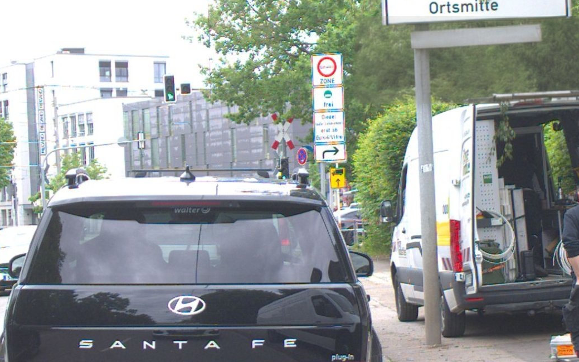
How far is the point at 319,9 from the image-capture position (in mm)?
61270

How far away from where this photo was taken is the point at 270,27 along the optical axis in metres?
61.0

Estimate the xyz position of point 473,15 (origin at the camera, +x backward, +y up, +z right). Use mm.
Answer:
(-20598, 1756, 1969)

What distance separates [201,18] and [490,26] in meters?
39.8

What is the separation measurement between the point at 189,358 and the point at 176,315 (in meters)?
0.20

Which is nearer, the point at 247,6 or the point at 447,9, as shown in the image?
the point at 447,9

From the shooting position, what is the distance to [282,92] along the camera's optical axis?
204 ft

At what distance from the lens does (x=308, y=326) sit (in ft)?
27.7

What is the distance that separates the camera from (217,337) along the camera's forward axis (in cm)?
809

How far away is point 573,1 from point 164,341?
13.0 metres

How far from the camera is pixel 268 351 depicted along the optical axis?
8330 millimetres

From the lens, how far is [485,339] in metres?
21.1

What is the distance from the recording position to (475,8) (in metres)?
20.6

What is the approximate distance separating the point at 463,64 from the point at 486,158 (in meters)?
1.17

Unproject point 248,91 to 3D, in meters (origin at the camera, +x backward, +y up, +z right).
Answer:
(-61.48, 2.85, -1.31)

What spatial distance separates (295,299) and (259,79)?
53.3 m

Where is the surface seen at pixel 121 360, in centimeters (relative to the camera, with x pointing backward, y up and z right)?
(-827, -77, -73)

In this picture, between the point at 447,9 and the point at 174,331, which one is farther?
the point at 447,9

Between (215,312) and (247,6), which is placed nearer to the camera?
(215,312)

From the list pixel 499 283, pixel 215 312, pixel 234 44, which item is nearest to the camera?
pixel 215 312

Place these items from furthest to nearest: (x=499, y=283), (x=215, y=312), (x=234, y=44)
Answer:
(x=234, y=44)
(x=499, y=283)
(x=215, y=312)

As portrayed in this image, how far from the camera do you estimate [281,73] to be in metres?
58.8

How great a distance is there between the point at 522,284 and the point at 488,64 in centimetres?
242
